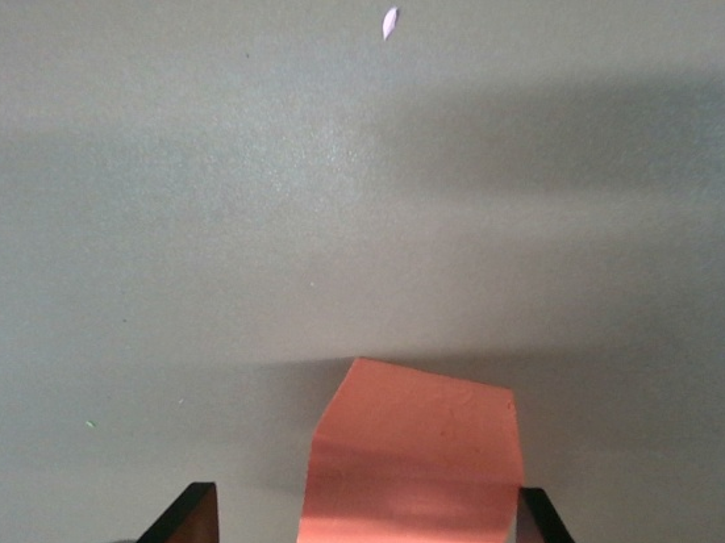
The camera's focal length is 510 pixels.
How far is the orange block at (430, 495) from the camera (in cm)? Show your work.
Actual size ≈ 6.1 cm
Endpoints: (309, 465), (512, 515)
Size in the image = √((512 - 309)² + (515 - 465)²) = 209 px
Depth = focal length × actual size / size in the image = 510 × 6.1 / 209 = 14.9 cm
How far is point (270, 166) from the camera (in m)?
0.184
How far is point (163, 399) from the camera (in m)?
0.221
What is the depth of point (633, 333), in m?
0.186
